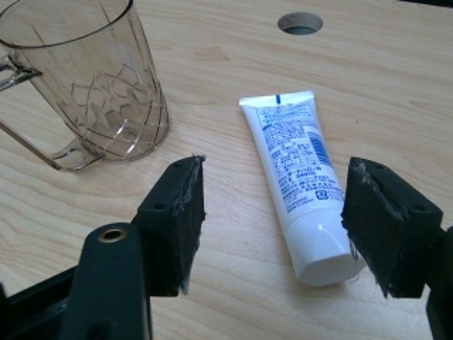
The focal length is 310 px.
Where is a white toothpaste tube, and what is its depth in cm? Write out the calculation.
Location: (307, 194)
Edges: (272, 196), (336, 176)
Apparent size = √((336 - 272)² + (196 - 176)²) = 67 px
Actual size ≈ 3.8 cm
Depth = focal length × actual size / apparent size = 310 × 3.8 / 67 = 17.6 cm
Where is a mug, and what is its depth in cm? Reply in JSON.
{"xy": [74, 43], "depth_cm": 15.3}
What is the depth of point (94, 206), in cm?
21.4
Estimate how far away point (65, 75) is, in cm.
16.6
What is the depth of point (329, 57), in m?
0.299
